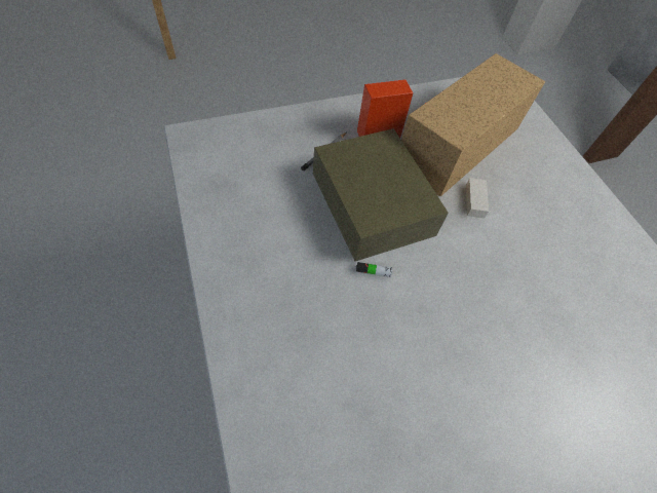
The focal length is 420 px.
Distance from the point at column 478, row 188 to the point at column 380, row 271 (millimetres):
232
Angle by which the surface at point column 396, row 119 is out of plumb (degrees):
0
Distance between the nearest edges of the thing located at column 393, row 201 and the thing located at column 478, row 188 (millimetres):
68
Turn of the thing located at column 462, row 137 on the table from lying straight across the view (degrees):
45
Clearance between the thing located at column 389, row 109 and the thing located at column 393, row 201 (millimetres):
33
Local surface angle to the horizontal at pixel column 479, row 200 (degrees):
0
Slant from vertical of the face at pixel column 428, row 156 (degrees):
0
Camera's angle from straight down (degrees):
32
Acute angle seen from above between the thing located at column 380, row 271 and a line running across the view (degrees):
8
